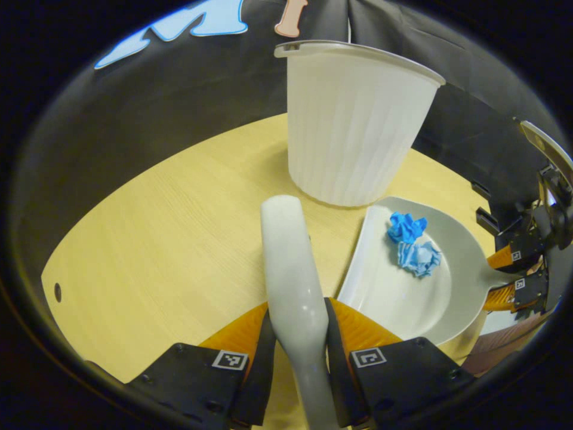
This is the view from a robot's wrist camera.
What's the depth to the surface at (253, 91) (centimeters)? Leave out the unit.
35
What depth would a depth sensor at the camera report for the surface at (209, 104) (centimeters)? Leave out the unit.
30
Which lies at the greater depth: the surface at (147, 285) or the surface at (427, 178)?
surface at (427, 178)
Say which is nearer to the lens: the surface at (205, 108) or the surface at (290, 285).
surface at (290, 285)
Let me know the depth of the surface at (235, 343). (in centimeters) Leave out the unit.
8
